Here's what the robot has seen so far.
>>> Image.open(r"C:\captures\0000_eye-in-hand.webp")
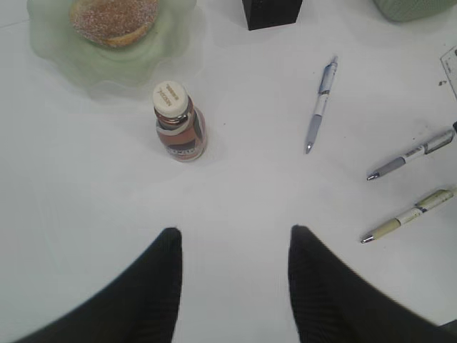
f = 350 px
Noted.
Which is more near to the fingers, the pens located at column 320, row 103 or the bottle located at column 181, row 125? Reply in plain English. Between the bottle located at column 181, row 125 and the pens located at column 320, row 103, the end-of-arm tool is nearest to the bottle.
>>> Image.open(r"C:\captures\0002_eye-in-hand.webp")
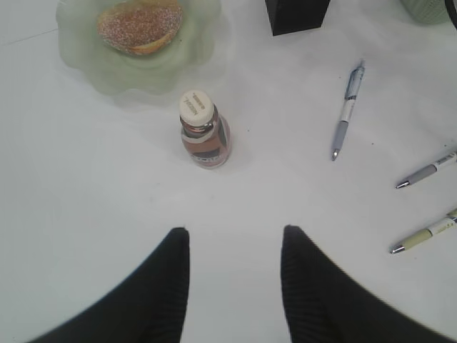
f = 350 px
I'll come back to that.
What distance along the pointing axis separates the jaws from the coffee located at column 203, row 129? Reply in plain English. Only counting the approach direction, the coffee located at column 203, row 129 is forward of the fingertip plane by 228 mm.
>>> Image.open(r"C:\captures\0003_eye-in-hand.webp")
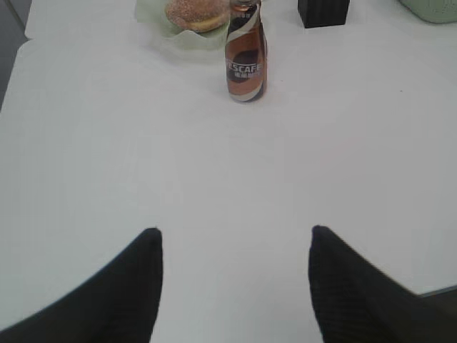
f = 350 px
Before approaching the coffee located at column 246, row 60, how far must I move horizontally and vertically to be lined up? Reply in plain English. You point straight at the coffee located at column 246, row 60 after moving 17 mm right and 29 mm up.
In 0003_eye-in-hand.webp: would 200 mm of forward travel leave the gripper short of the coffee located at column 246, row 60 Yep.
